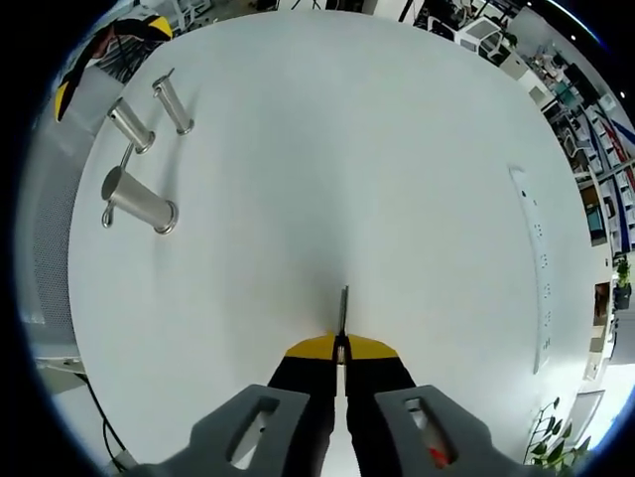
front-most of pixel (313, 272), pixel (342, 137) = Pixel (313, 272).
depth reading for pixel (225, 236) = 0.125 m.
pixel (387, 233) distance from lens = 0.141 m.
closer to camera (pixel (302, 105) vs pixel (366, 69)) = Pixel (302, 105).
